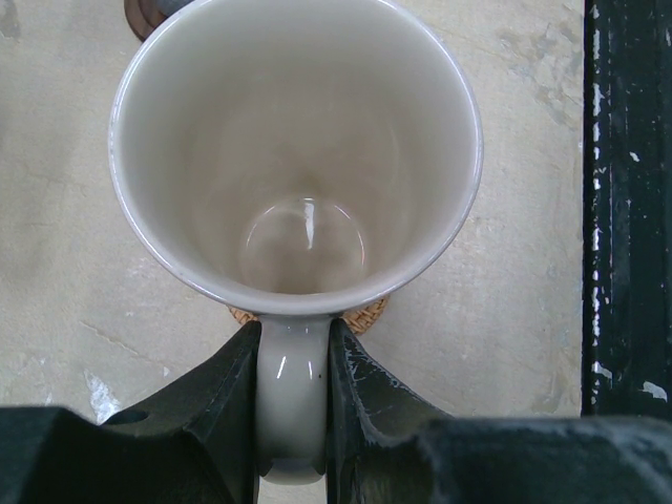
What depth does the camera see the surface at x=366, y=214 at (centimetres)? Write numbers in words.
Eighteen centimetres.
What is the Euclidean distance between the cream mug at x=296, y=158 and the surface at x=197, y=334 (centimetres)? Write numbers in words.
Twelve centimetres.
Say how far the surface at x=366, y=214 is from the surface at x=424, y=287. Measure in centimetres. Write numbers in words.
Nine centimetres.
What's the camera's distance to the cream mug at x=296, y=158 (centimetres)? Write numbers in words.
Seventeen centimetres.
How much deeper does the surface at x=130, y=171 sit in the image than the surface at x=418, y=414 (centimetres)? Write numbers in words.
Four centimetres.
How far do you reckon the surface at x=130, y=171 is from the surface at x=632, y=58 (centimetres)? Write numbers in words.
Thirty-three centimetres.
Compute the depth of the surface at x=632, y=58 in camera coordinates. Measure in centimetres. Write numbers in words.
Thirty centimetres.
